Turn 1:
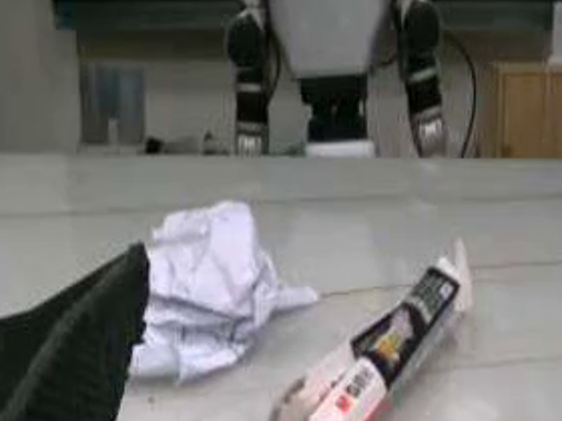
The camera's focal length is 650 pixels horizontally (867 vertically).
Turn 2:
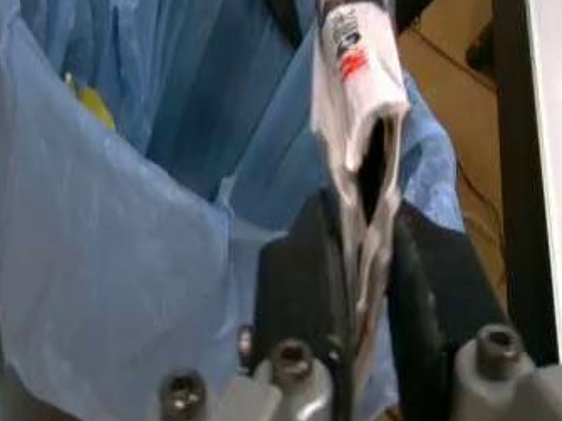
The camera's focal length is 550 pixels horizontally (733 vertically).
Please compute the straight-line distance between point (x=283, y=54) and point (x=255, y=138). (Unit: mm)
Just about 54 millimetres.
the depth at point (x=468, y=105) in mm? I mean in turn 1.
I'd say 2368 millimetres.
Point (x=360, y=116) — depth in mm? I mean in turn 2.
Approximately 116 millimetres.
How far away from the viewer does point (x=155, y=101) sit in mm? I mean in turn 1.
2570 millimetres or so.
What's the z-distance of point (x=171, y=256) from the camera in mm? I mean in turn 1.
Roughly 407 millimetres from the viewpoint.
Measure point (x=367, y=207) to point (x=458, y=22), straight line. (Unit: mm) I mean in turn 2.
Approximately 1927 millimetres.
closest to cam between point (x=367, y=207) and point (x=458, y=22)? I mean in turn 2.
Point (x=367, y=207), I think.
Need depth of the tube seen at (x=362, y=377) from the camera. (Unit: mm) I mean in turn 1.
305 millimetres.
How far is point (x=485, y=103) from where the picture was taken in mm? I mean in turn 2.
It's 1753 millimetres away.
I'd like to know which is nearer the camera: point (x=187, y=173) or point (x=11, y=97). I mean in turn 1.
Point (x=187, y=173), by the look of it.
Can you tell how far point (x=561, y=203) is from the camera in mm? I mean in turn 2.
285 millimetres from the camera.
